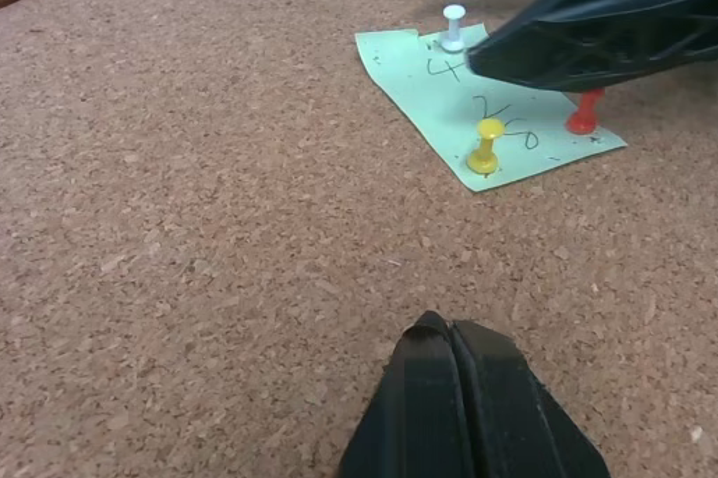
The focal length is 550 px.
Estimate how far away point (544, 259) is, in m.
0.122
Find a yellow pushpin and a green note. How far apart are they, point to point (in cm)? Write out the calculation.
Yellow pushpin: pixel (483, 160), depth: about 13.9 cm
Green note: pixel (430, 81), depth: about 16.5 cm
Difference across the image: about 3.3 cm
Depth difference = 16.5 - 13.9 = 2.6 cm
Distance = sqrt(difference across the image^2 + depth difference^2) = sqrt(3.3^2 + 2.6^2) = 4.2 cm
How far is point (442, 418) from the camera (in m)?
0.070
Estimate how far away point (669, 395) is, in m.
0.102
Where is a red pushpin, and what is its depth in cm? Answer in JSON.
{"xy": [582, 120], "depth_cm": 15.3}
